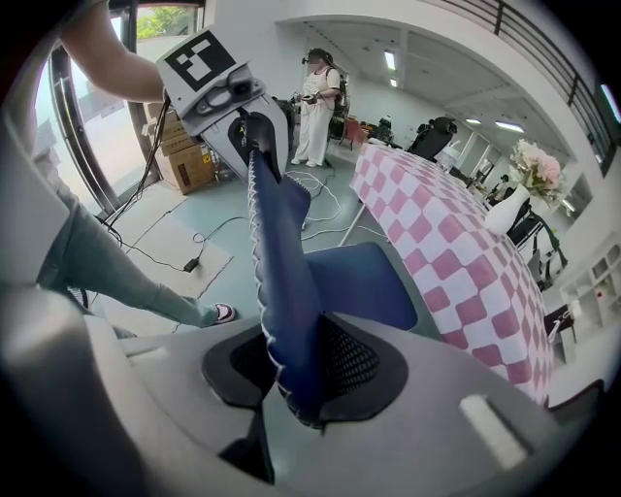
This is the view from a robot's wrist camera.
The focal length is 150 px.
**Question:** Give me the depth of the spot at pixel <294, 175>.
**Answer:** ~70.6 inches

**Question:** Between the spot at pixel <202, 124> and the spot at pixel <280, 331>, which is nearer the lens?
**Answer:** The spot at pixel <280, 331>

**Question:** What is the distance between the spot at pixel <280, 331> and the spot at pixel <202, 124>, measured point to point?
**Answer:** ~8.2 inches

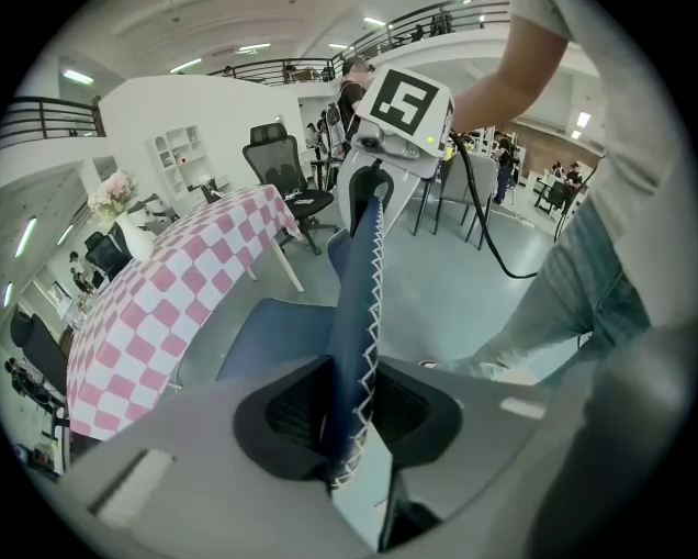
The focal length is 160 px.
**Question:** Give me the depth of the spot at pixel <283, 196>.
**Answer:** ~56.2 inches

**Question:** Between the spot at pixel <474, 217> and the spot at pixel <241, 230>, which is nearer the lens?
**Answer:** The spot at pixel <241, 230>

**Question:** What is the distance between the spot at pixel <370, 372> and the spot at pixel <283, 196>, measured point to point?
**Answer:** ~67.8 inches

